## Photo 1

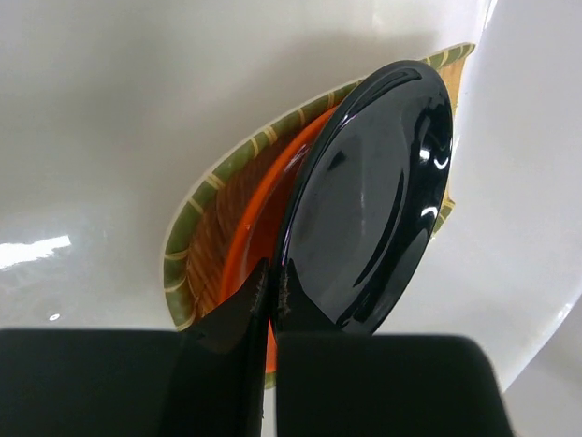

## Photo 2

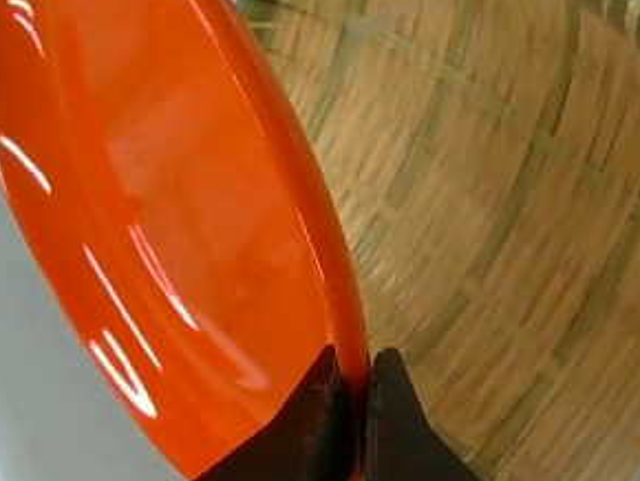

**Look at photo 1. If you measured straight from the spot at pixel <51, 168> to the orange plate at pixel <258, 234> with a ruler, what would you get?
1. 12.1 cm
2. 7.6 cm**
2

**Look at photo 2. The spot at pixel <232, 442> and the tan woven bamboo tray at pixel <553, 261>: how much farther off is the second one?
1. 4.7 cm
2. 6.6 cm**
1

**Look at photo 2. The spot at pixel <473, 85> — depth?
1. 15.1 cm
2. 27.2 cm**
2

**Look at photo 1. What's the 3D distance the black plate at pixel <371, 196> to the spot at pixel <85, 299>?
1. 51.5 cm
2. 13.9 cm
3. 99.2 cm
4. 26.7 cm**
2

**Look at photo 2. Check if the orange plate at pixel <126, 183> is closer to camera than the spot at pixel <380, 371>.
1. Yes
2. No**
2

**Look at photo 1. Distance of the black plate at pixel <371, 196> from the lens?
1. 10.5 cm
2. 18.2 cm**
2

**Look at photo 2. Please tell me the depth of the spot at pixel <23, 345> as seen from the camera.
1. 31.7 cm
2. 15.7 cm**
1

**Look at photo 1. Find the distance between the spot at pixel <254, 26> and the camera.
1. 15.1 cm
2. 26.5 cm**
1

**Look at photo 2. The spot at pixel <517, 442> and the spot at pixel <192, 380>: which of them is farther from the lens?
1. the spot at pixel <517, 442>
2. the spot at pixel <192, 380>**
1

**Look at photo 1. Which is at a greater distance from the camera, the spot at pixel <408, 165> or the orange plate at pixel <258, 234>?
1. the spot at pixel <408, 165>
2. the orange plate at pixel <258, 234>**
1

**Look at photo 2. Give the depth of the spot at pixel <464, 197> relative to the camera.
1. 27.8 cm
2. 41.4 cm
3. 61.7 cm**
1

